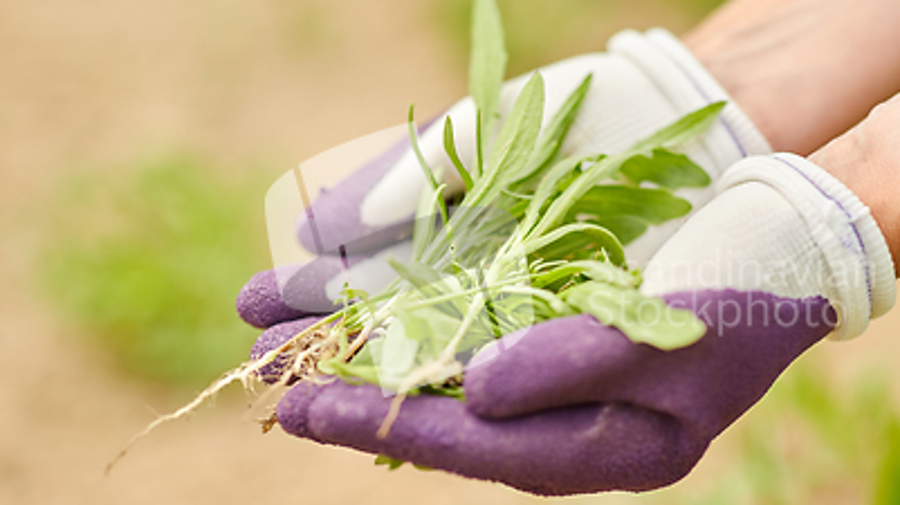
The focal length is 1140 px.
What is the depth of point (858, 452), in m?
0.605
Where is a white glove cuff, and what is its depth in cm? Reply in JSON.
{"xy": [831, 236], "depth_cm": 37.1}
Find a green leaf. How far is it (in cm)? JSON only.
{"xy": [485, 63], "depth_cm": 44.1}
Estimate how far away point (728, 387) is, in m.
0.355
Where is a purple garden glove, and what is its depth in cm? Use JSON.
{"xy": [634, 389], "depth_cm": 34.9}
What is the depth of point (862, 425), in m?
0.614
